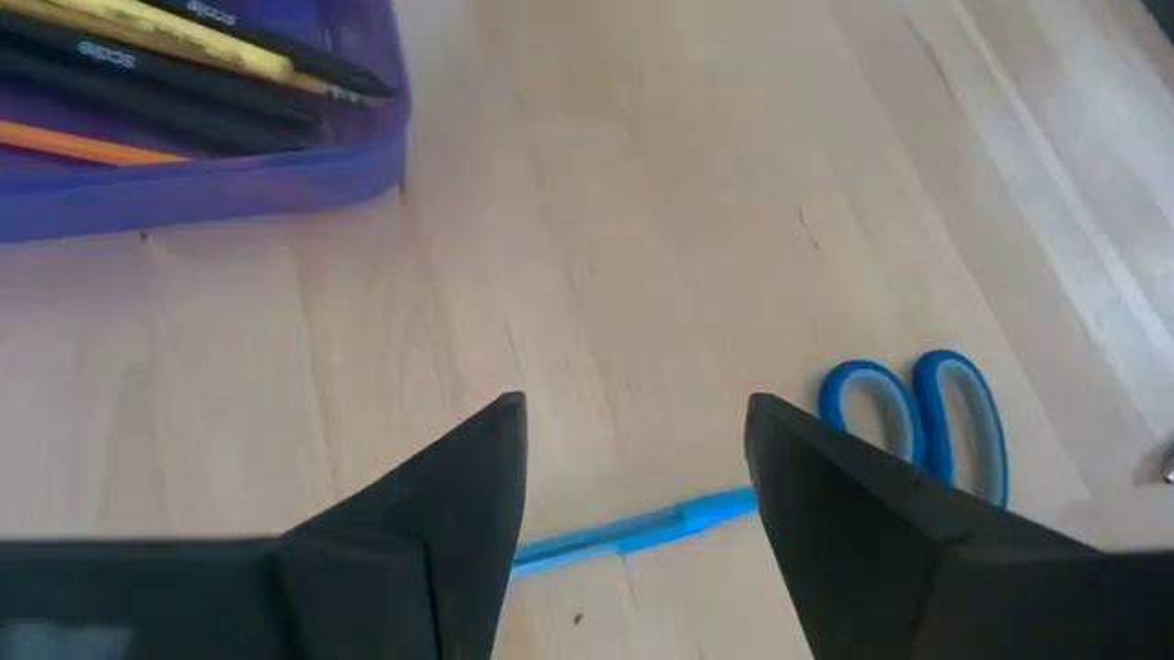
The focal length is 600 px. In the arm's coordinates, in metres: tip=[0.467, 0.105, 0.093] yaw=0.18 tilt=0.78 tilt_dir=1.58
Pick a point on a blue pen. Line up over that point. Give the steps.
Blue pen: at (624, 532)
Spot straight below the gripper: (566, 500)
Gap right in the image ≈ 0.020 m
Gap up in the image ≈ -0.010 m
Image right, in the arm's axes = (cos(yaw), sin(yaw)) = (cos(0.18), sin(0.18)) = (0.984, 0.179)
Image up, in the arm's axes = (-sin(yaw), cos(yaw)) = (-0.179, 0.984)
Move = gap right · image right + gap up · image up = 0.020 · (0.984, 0.179) + (-0.010) · (-0.179, 0.984) = (0.021, -0.006) m
Goal = tip + move = (0.467, 0.105) + (0.021, -0.006) = (0.488, 0.099) m
Distance to move = √(0.021² + (-0.006)²) = 0.022 m
Lined up before moving (within 0.02 m)? 0.022 ≥ 0.02, so no
